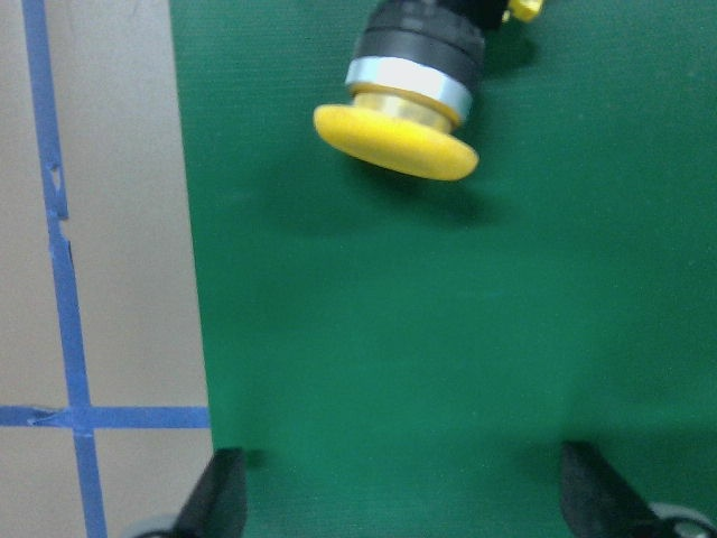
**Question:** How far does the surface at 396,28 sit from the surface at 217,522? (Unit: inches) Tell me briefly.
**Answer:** Close to 4.8 inches.

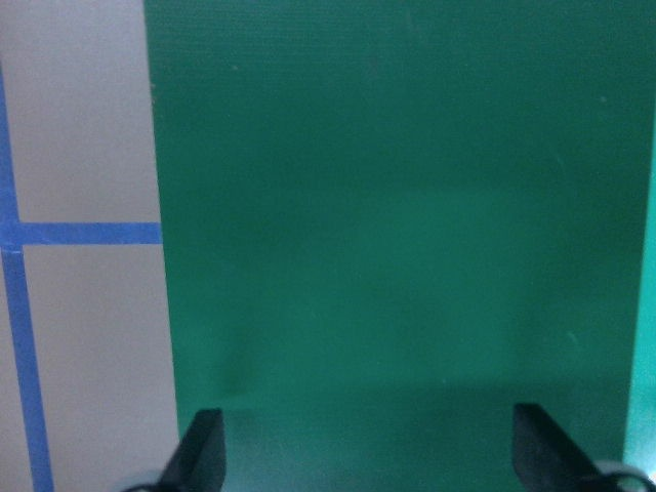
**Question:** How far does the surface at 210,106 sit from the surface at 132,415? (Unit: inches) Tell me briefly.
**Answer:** Close to 6.4 inches.

